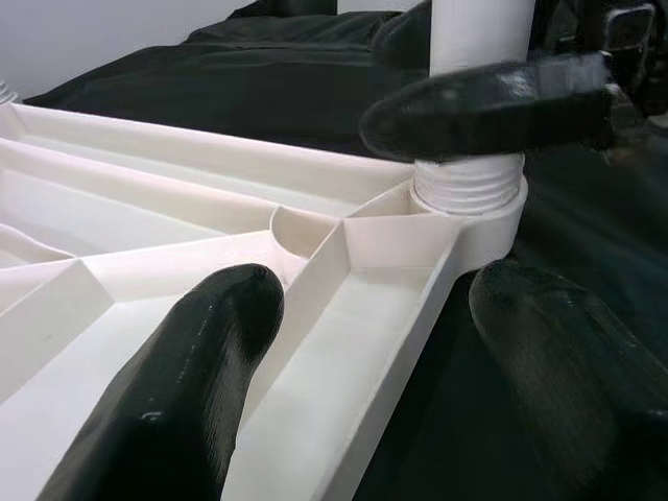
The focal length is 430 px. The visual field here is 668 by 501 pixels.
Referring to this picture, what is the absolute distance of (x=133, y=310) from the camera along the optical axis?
0.218 metres

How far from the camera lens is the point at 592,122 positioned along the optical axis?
14.0 cm

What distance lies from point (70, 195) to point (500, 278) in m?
0.339

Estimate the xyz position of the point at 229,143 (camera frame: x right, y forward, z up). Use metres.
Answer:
(-0.075, 0.291, 0.072)

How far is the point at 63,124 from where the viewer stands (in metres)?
0.378

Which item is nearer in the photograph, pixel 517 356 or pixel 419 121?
pixel 517 356

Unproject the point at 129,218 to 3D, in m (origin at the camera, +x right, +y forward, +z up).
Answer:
(-0.140, 0.284, 0.021)

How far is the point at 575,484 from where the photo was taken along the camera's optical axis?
2.58 inches

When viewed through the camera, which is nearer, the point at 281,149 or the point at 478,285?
the point at 478,285

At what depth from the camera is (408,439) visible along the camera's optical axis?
0.163 metres

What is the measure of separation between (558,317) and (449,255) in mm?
119

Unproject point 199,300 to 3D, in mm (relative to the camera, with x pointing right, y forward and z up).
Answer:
(-24, 75, -9)

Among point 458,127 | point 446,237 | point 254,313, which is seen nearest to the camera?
point 254,313

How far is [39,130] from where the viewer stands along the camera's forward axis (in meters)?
0.407

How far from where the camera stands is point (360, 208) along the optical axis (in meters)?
0.206

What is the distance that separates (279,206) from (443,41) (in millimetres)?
107

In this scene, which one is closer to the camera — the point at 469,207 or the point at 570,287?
the point at 570,287

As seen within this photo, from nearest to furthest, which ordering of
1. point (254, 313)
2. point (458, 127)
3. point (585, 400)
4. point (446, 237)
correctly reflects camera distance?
point (585, 400) < point (254, 313) < point (458, 127) < point (446, 237)

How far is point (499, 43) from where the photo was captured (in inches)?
6.26

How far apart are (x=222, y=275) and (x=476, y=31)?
0.443 feet

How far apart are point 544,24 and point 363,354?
0.148 m

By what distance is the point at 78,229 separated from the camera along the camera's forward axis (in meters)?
0.285

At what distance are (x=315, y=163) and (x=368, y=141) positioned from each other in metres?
0.099
